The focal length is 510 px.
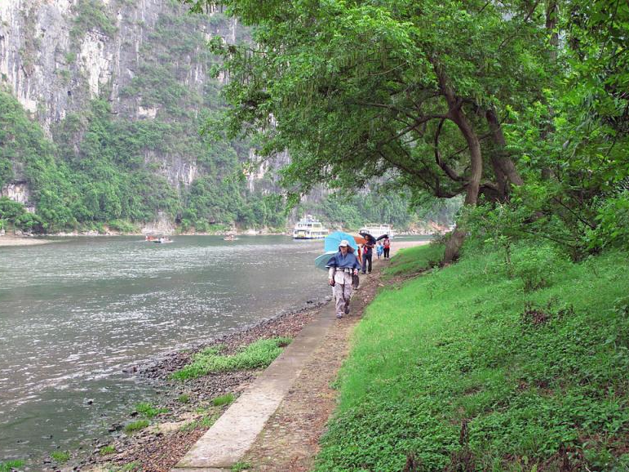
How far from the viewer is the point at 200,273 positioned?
3232 centimetres

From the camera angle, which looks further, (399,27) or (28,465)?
(399,27)

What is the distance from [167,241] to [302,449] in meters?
74.7

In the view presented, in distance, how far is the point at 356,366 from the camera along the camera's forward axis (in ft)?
24.0

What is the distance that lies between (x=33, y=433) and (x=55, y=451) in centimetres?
98

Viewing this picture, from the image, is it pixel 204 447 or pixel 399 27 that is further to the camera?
pixel 399 27

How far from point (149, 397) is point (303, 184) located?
1029 centimetres

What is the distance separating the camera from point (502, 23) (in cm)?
1366

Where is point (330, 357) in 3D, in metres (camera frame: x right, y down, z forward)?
(0.27, 2.08, 8.76)

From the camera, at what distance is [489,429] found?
423 centimetres

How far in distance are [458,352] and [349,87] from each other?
23.4ft

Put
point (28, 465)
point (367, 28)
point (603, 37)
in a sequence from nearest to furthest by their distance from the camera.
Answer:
1. point (603, 37)
2. point (28, 465)
3. point (367, 28)

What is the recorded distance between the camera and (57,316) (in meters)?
17.9

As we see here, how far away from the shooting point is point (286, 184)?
2003cm

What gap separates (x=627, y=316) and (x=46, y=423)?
333 inches

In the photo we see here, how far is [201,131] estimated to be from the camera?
51.5 ft

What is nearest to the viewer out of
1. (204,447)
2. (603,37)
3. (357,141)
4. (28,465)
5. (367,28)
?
(603,37)

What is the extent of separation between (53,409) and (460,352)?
6.98 metres

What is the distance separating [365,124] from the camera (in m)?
15.2

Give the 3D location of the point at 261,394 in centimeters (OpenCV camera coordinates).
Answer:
(-72, 214, 690)

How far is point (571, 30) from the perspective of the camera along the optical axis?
4.91 m

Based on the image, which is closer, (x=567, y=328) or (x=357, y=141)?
(x=567, y=328)

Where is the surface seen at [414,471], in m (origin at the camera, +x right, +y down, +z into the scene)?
(0.74, 1.76, 3.81)
